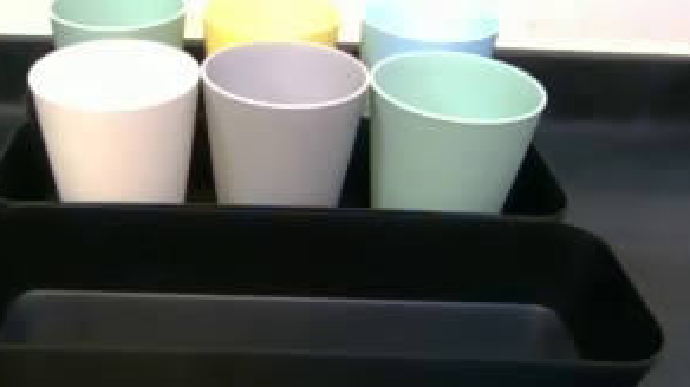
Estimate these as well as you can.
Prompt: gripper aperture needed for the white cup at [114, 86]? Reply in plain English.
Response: Somewhere near 2.6 in.

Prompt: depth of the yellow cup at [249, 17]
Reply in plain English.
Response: Close to 18.0 in.

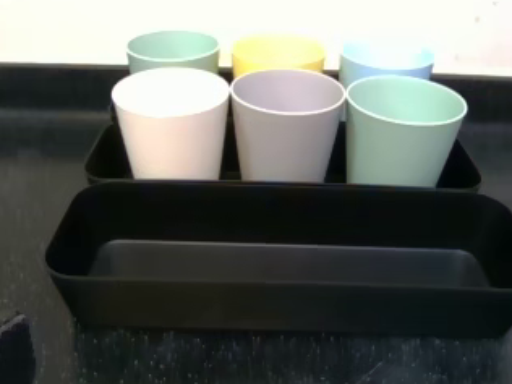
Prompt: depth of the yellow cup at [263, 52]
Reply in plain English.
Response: Close to 18.0 in.

